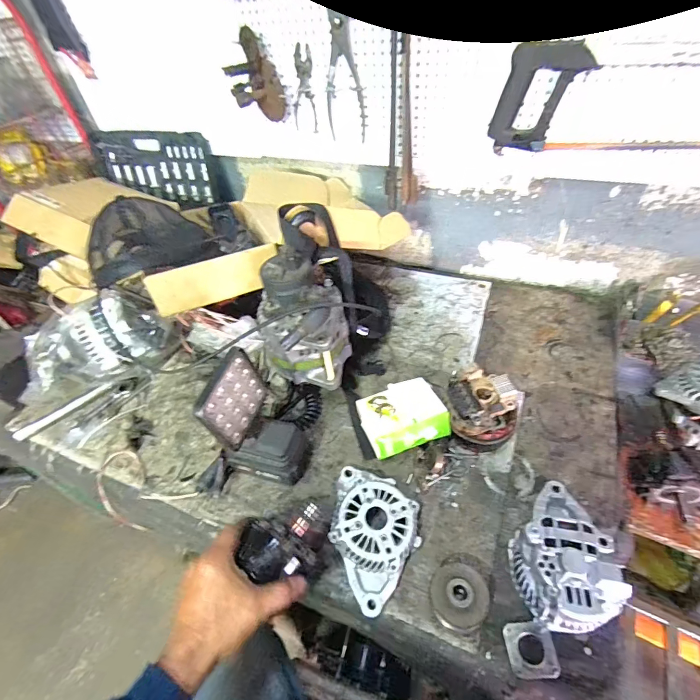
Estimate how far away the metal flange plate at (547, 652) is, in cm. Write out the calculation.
Edges: (531, 620), (531, 680)
Actual span: about 6.7 cm
Span in pixels = 680 - 620 = 60 px
Focal length: about 380 px
Distance from the camera = focal length * actual span / span in pixels = 380 * 6.7 / 60 = 42.4 cm
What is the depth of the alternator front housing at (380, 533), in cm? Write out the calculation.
Edges: (388, 478), (367, 617)
Actual span: about 19.1 cm
Span in pixels = sqrt((388 - 367)^2 + (617 - 478)^2) = 141 px
Distance from the camera = focal length * actual span / span in pixels = 380 * 19.1 / 141 = 51.5 cm
